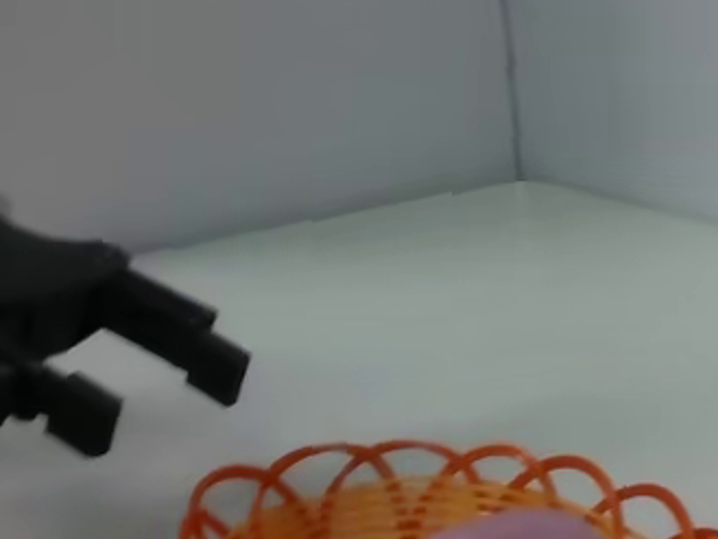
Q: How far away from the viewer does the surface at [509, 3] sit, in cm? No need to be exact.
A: 95 cm or so.
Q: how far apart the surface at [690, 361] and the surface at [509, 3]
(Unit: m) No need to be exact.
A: I get 0.45 m.
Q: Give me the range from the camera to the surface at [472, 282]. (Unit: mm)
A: I'd say 726 mm.
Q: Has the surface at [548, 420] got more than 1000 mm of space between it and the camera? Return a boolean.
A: false
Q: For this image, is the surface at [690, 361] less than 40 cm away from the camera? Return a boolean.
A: false
